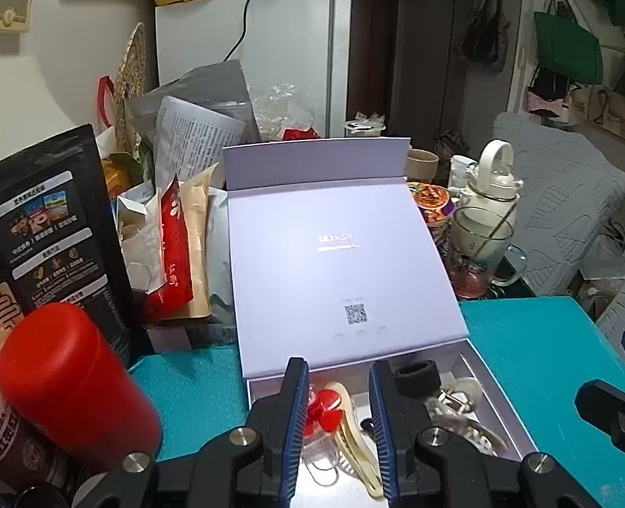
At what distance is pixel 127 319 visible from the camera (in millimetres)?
331

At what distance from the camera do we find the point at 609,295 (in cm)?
118.5

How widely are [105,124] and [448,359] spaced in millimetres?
777

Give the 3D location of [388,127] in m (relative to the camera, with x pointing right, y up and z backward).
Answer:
(0.834, 1.433, -3.722)

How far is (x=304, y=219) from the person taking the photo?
0.385 metres

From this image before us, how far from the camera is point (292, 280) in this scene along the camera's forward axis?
0.342 meters

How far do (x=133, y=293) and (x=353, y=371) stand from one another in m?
0.237

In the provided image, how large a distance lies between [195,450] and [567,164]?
2.834ft

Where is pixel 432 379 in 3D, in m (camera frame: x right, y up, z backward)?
(0.106, -0.111, -0.286)

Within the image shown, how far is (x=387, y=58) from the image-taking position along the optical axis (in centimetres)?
330.6

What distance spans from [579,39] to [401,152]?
1745 mm

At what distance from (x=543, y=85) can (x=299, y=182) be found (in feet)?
5.776

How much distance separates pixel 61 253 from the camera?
0.254 meters

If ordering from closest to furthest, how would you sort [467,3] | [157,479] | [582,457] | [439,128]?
1. [157,479]
2. [582,457]
3. [467,3]
4. [439,128]

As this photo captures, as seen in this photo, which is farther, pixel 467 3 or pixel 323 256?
pixel 467 3

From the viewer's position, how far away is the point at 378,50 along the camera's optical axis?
3.250m

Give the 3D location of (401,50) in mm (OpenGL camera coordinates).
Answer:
(885, 2146, -3164)

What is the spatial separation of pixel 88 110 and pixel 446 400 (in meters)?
0.760

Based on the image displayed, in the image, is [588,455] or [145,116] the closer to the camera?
[588,455]

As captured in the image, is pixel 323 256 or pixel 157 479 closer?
pixel 157 479

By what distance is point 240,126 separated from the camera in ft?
1.485

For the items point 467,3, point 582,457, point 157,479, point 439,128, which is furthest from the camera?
point 439,128

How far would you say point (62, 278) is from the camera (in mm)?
258
